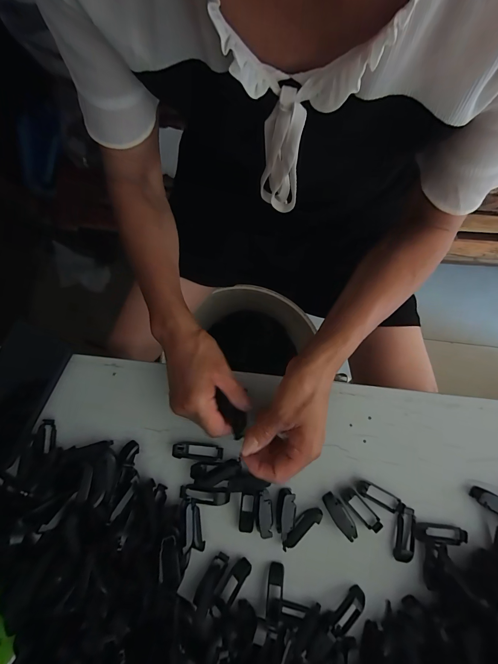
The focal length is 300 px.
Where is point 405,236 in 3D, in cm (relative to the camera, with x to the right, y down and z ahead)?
(16.7, -10.2, 32.4)

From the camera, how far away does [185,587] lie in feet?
1.088

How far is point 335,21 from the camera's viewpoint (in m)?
0.175

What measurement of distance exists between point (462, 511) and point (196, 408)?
1.066 ft

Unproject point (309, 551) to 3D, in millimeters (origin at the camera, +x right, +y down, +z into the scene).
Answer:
(67, 244, 335)

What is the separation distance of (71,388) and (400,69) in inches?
16.41

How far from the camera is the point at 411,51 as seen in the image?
0.181m

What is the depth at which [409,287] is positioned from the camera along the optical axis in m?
0.314

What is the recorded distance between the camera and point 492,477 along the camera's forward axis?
34.3 cm

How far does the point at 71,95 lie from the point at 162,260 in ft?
1.601

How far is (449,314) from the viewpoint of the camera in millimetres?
936

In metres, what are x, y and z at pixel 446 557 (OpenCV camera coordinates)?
(0.209, 0.239, 0.321)

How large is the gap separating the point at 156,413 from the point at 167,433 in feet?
0.085

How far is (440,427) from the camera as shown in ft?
1.133

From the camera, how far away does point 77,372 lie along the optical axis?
357 mm

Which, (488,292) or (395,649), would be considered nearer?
(395,649)

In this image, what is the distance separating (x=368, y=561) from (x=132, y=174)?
0.502 meters

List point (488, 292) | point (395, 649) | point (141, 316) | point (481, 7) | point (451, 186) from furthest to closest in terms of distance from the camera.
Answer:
1. point (488, 292)
2. point (141, 316)
3. point (395, 649)
4. point (451, 186)
5. point (481, 7)

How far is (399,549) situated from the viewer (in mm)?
328

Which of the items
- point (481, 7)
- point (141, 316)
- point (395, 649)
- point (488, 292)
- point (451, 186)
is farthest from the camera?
point (488, 292)

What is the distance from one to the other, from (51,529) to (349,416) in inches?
13.38

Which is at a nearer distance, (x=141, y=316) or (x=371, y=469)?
(x=371, y=469)

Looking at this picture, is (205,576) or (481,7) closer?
(481,7)
